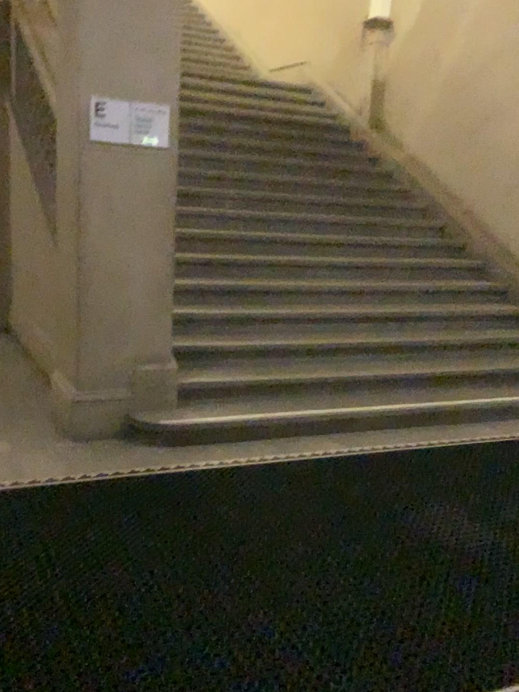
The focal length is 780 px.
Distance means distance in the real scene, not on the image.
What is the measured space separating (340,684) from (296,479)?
1743 mm

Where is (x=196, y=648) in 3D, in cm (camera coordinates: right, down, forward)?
(-20, 95, 242)

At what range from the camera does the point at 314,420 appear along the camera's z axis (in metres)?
4.84

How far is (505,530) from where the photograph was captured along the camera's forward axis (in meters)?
3.45

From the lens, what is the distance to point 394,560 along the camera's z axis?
10.2 feet

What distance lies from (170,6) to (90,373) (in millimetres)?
2005

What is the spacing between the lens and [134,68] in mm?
4072

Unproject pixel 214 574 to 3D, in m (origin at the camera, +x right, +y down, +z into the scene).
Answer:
(-0.17, 0.87, 2.93)

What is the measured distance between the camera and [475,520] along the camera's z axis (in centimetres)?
356

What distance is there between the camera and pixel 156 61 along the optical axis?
13.5 ft

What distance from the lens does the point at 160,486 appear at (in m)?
3.78

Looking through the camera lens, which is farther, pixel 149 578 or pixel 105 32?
pixel 105 32

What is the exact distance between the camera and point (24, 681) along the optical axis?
2198mm

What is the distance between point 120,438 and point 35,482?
2.53 ft

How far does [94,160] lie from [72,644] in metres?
2.66

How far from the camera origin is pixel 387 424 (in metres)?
4.90

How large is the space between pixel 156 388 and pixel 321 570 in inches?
82.3

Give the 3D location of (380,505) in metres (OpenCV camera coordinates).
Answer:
(0.58, 0.76, 3.69)

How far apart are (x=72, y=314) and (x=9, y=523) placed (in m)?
1.47
